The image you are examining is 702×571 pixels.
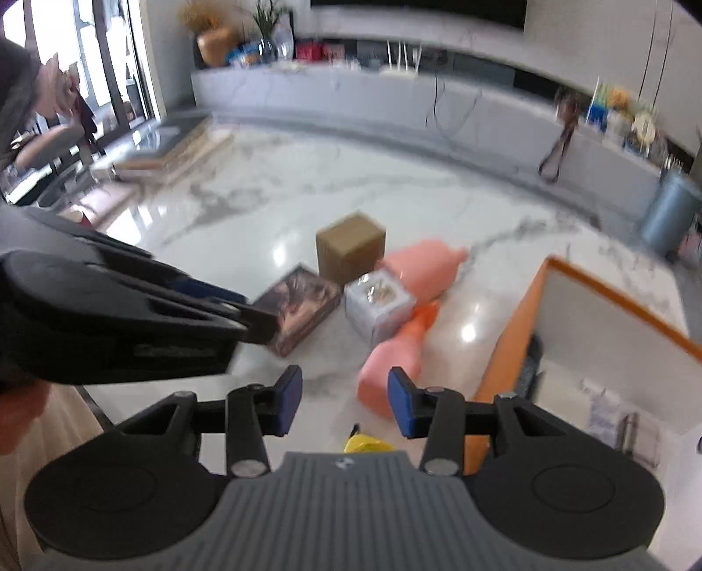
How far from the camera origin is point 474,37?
1245mm

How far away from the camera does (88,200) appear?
480 mm

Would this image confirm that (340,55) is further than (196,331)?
Yes

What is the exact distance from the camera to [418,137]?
156.8 centimetres

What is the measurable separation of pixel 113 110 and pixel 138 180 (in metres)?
2.37

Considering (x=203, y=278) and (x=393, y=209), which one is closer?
(x=203, y=278)

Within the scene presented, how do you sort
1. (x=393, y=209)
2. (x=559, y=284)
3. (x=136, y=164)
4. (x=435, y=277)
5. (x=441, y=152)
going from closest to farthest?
1. (x=559, y=284)
2. (x=435, y=277)
3. (x=393, y=209)
4. (x=136, y=164)
5. (x=441, y=152)

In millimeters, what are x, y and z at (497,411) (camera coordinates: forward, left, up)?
(83, -43, -33)

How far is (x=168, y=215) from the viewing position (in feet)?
1.50

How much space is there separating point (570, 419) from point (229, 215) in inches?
19.02

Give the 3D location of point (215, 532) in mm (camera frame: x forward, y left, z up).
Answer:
(36, 19, -35)

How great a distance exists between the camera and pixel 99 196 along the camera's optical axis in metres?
0.49

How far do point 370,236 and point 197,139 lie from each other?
1.629ft

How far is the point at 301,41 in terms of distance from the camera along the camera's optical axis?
1.71m

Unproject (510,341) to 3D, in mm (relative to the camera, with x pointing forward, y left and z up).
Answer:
(227, -125, -35)

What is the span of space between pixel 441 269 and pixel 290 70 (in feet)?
6.38

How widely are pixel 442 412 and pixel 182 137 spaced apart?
2.226ft

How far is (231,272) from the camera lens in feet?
1.23

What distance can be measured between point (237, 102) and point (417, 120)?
1.34m

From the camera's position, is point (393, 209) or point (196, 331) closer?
point (196, 331)

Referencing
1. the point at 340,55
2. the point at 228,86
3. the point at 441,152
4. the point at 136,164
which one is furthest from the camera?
the point at 228,86

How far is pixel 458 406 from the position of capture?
0.291 ft

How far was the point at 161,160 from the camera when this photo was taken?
49.5cm
